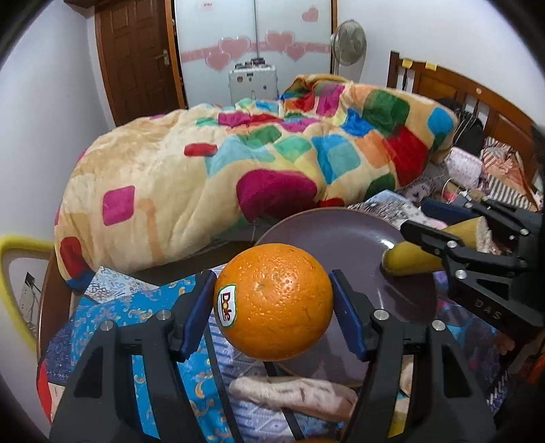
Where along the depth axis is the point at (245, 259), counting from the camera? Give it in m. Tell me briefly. 0.105 m or so.
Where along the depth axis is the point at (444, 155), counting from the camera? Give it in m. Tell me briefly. 0.522 m or so.
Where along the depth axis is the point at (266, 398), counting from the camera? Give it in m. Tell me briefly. 0.099 m or so.
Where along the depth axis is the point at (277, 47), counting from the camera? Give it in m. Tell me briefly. 1.403 m or so.
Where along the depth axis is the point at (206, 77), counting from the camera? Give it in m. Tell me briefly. 1.442 m or so.
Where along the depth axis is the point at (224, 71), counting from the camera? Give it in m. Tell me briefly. 1.447 m or so.
